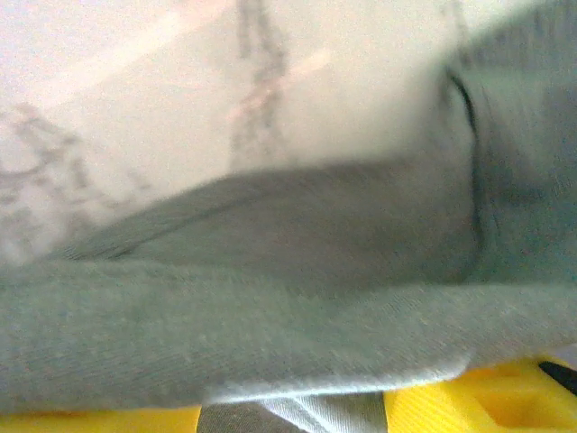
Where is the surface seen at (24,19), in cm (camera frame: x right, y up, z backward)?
(-4.9, 3.7, -6.6)

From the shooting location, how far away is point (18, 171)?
7.1cm

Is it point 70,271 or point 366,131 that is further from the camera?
point 366,131

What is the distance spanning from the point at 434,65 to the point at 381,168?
3.2 cm

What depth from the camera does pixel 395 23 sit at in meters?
0.09

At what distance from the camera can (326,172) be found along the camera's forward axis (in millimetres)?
93

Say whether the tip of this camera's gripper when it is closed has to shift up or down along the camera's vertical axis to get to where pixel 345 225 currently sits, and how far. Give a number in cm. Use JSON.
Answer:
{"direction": "up", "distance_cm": 2.7}

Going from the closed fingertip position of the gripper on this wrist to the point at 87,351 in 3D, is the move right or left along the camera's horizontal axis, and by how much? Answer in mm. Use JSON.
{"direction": "left", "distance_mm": 36}

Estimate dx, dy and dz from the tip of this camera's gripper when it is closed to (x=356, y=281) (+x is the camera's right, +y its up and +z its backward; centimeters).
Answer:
(1.8, 1.1, -0.2)

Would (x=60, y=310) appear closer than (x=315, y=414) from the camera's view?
Yes

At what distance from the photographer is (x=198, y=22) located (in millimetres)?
75

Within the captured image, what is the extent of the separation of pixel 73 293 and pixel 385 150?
0.08 meters

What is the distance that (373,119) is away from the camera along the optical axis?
0.09 metres

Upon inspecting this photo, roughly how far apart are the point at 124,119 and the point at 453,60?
0.287 ft

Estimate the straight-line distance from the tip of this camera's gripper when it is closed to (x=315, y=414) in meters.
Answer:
0.03

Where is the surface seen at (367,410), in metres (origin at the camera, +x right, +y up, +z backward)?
(0.023, -0.055, -0.098)

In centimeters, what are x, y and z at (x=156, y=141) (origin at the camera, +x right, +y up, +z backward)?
(-2.9, 1.6, -7.8)

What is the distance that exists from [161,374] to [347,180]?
6.3 cm

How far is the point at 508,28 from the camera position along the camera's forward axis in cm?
10.1

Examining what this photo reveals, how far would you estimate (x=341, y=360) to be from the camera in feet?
0.23

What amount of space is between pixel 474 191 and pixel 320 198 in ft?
0.17

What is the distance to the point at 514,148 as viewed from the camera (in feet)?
0.34

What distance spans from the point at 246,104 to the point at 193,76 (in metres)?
0.01

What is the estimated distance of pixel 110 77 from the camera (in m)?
0.07

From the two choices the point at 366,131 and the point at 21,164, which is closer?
the point at 21,164
